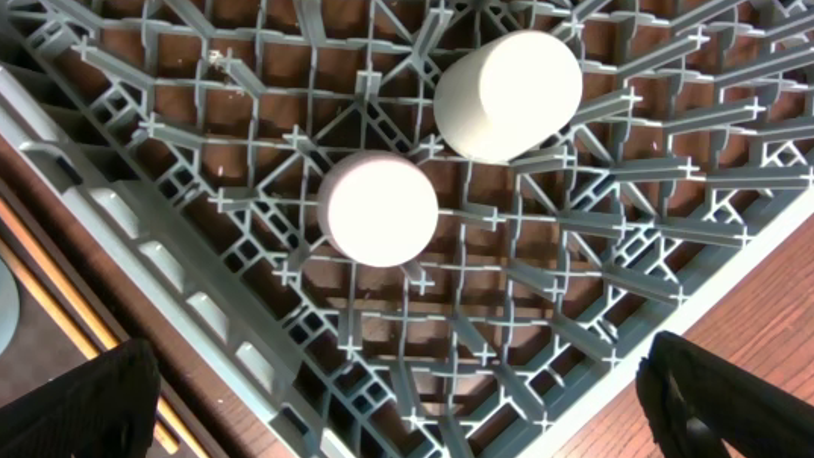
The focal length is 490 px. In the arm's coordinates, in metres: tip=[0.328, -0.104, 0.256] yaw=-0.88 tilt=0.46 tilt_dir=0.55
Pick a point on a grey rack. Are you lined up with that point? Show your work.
Grey rack: pixel (770, 43)
Spot straight below the gripper: (366, 258)
Offset right in the picture ≈ 0.299 m
Offset up in the picture ≈ 0.162 m
Picture right, in the arm's axes = (cos(yaw), sin(yaw)) = (cos(-0.88), sin(-0.88)) = (0.637, -0.771)
Picture up, in the arm's axes = (-sin(yaw), cos(yaw)) = (0.771, 0.637)
Move = offset right × picture right + offset up × picture up = 0.299 × (0.637, -0.771) + 0.162 × (0.771, 0.637) = (0.315, -0.127) m
Goal = tip + move = (0.328, -0.104) + (0.315, -0.127) = (0.643, -0.231) m
Length of the move = √(0.315² + (-0.127)²) = 0.340 m
Lined up (within 0.02 m)? 0.340 ≥ 0.02, so no
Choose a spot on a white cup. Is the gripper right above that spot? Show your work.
White cup: pixel (508, 90)
Spot straight below the gripper: (366, 258)
Offset right in the picture ≈ 0.072 m
Offset up in the picture ≈ 0.098 m
Picture right, in the arm's axes = (cos(yaw), sin(yaw)) = (cos(-0.88), sin(-0.88)) = (0.637, -0.771)
Picture up, in the arm's axes = (-sin(yaw), cos(yaw)) = (0.771, 0.637)
Move = offset right × picture right + offset up × picture up = 0.072 × (0.637, -0.771) + 0.098 × (0.771, 0.637) = (0.121, 0.007) m
Goal = tip + move = (0.328, -0.104) + (0.121, 0.007) = (0.449, -0.097) m
Length of the move = √(0.121² + 0.007²) = 0.121 m
Lined up (within 0.02 m)? 0.121 ≥ 0.02, so no
